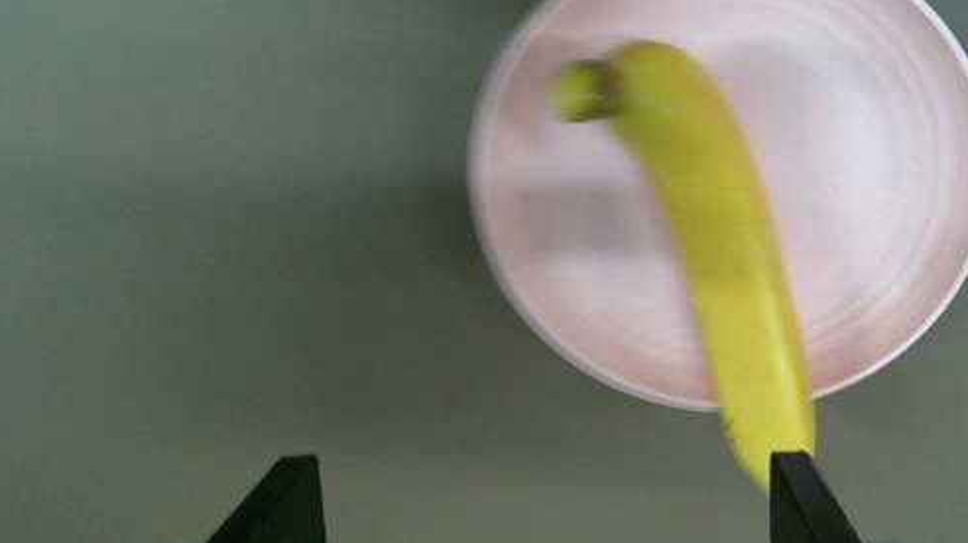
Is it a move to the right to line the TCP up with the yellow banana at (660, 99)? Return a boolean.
True
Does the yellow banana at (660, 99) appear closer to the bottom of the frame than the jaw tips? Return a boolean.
False
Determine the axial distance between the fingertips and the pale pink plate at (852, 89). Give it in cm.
13.7
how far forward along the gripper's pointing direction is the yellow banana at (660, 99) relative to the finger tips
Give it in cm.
10.2
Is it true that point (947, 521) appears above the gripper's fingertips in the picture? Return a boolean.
False
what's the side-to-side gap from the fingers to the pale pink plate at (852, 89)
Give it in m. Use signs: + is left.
-0.110
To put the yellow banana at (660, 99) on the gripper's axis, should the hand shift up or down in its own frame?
up
